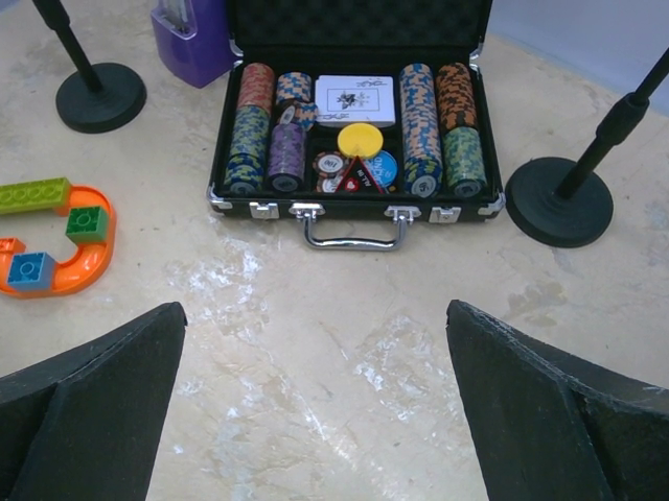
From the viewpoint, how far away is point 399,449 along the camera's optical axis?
38.2 cm

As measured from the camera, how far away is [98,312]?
1.426 ft

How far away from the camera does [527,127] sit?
55.0 cm

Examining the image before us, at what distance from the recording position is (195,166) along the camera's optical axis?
518mm

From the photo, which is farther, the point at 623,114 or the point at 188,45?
the point at 188,45

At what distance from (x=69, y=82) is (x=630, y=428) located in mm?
664

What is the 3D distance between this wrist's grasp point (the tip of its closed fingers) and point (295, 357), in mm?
281

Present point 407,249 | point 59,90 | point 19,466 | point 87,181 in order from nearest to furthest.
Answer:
point 19,466 < point 407,249 < point 87,181 < point 59,90

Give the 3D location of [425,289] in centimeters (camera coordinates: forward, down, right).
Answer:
(45.0, 3.9, 9.0)

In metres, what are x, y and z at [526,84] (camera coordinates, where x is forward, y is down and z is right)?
(0.584, -0.211, 0.243)

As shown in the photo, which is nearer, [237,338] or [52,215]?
[237,338]

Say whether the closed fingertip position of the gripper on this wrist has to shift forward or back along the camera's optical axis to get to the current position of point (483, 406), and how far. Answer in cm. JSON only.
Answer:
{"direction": "back", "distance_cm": 3.2}

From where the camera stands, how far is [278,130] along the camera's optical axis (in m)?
0.486

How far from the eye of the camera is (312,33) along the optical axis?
545 mm

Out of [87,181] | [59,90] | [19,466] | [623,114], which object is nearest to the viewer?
[19,466]

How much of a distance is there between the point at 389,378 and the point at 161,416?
0.310 m

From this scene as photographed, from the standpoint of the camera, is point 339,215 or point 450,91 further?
point 450,91

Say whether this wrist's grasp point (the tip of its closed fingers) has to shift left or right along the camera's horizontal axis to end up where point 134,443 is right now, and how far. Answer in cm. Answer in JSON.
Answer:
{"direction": "left", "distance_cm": 4.0}

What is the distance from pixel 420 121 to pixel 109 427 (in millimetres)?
456

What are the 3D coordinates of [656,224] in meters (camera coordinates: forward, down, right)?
(0.488, -0.027, 0.341)

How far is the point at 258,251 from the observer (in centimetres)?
46.8

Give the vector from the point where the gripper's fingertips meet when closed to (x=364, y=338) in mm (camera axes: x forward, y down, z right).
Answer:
(279, 55, 35)

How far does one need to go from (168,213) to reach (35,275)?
141 millimetres

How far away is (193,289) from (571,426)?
411mm

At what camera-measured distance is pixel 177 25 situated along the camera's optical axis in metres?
0.534

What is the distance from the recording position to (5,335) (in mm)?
423

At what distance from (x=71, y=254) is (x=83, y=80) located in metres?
0.222
